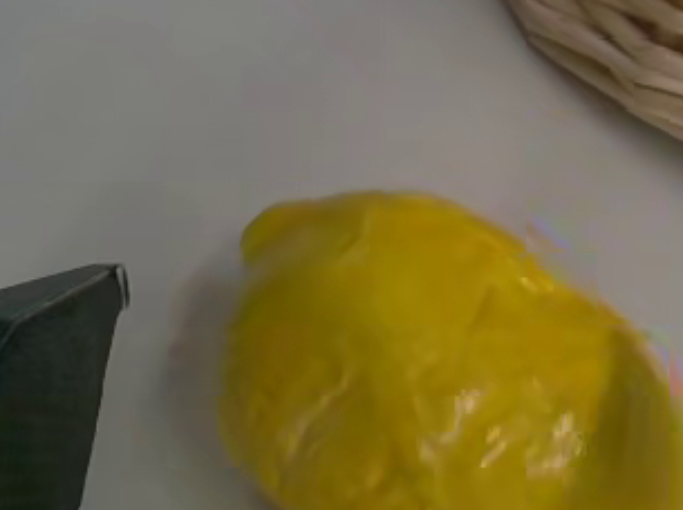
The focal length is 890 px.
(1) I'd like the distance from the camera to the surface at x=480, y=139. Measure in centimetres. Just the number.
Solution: 19.7
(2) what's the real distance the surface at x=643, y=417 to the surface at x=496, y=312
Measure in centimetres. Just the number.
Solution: 2.3
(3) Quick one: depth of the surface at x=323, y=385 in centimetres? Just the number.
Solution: 11.6
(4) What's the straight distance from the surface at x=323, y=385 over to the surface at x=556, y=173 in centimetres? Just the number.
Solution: 10.1
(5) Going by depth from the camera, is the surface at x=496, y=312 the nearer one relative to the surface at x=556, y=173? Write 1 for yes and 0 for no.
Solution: 1
